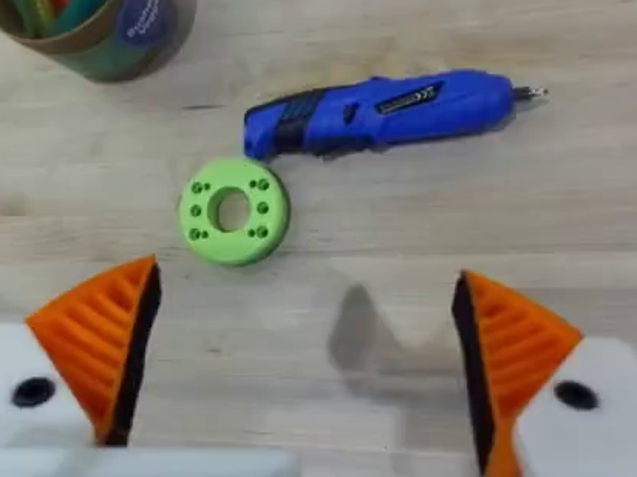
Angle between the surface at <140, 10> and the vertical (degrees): 5 degrees
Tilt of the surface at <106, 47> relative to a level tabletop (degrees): 84 degrees
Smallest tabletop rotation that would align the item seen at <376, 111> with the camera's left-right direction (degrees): 4 degrees
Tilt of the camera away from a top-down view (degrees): 15 degrees
